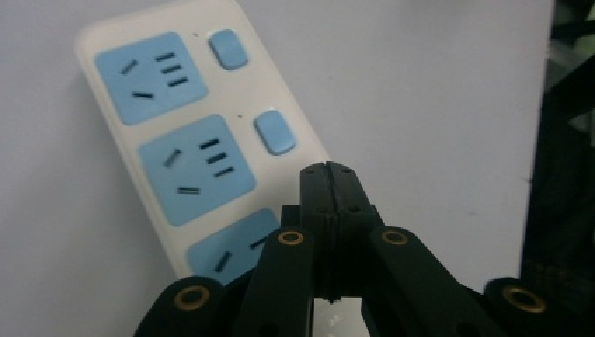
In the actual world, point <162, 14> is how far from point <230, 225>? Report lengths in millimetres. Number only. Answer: 95
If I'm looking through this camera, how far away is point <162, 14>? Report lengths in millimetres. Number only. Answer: 129
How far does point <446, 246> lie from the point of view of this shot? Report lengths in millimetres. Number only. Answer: 155
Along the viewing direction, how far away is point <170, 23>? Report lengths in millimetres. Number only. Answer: 129
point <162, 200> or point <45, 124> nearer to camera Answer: point <162, 200>
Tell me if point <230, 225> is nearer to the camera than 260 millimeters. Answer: Yes.
